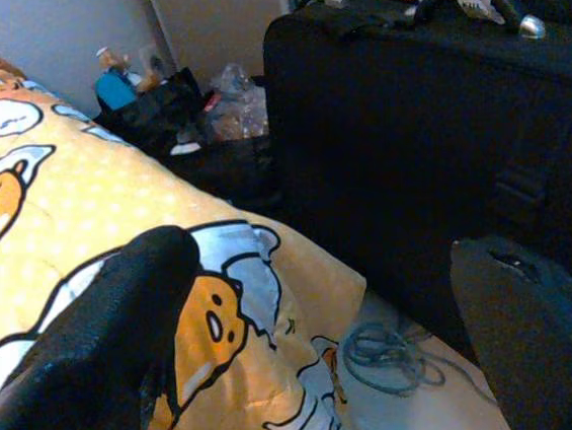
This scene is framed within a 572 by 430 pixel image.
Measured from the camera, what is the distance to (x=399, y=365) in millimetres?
821

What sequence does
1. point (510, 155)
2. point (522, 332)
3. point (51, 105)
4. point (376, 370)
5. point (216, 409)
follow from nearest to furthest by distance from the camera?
point (522, 332)
point (216, 409)
point (510, 155)
point (51, 105)
point (376, 370)

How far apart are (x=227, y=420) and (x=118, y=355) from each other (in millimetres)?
365

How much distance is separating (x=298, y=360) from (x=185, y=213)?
0.711ft

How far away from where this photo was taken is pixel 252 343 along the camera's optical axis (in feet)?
1.201

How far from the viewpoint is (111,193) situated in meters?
0.379

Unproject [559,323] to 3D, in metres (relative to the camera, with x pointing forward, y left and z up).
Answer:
(0.064, -0.043, -0.017)

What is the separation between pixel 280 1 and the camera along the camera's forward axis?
3.311 feet

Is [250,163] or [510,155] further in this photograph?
[250,163]

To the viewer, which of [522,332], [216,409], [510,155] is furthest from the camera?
[510,155]

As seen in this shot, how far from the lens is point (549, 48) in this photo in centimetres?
42.8

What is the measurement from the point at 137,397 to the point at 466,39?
0.524 meters

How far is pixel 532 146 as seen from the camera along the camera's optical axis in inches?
17.52

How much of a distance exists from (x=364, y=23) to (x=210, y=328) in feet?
1.476

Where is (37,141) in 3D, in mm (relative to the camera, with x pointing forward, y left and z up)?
(468, 281, 83)

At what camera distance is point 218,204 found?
1.285 feet

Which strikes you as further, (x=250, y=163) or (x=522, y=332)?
(x=250, y=163)

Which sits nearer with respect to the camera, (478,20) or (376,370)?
(478,20)

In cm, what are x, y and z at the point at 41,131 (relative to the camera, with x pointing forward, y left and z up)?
(49.4, 29.3, 10.0)

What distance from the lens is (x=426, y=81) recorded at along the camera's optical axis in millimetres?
509

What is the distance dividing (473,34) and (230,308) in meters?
0.415

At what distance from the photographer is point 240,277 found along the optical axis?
362 millimetres

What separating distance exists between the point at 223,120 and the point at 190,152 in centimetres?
11.9
